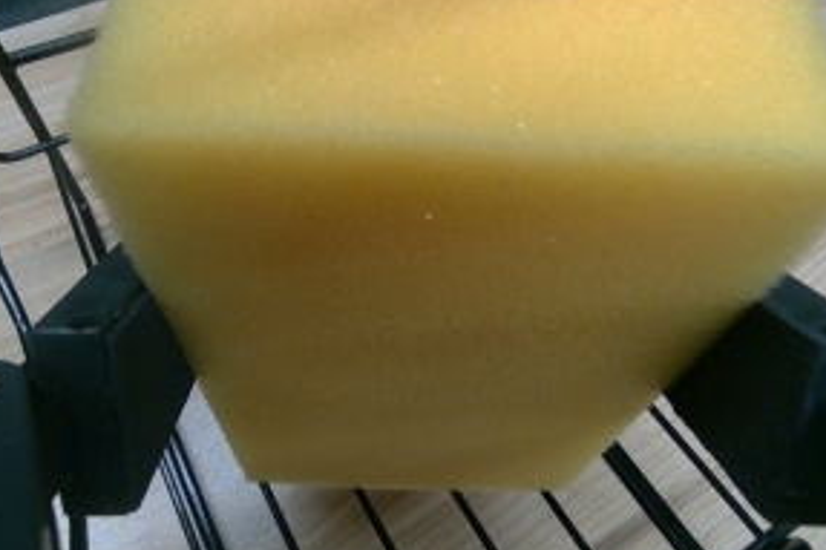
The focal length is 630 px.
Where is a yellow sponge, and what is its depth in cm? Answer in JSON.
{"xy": [470, 205], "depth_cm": 4.9}
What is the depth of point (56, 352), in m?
0.064
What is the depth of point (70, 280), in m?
0.206
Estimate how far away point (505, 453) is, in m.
0.100
